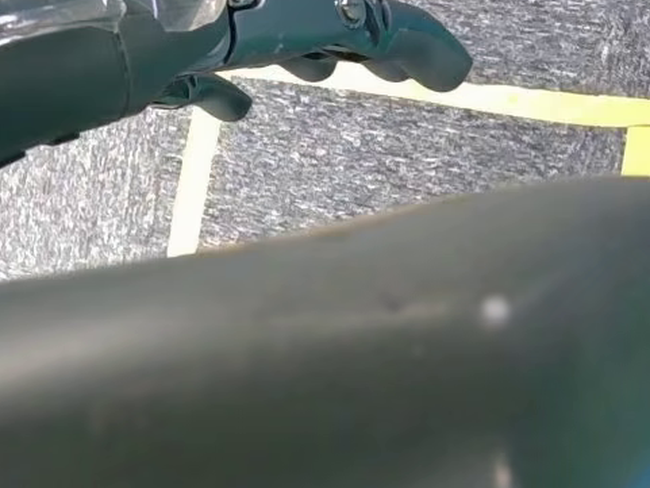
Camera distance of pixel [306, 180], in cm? 54.3 cm
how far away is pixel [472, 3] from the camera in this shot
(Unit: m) 0.476 m
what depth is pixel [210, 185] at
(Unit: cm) 57.8 cm
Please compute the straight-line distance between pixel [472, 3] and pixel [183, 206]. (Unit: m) 0.331 m
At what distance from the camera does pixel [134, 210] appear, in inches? 24.1 in
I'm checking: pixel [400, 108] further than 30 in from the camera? Nope
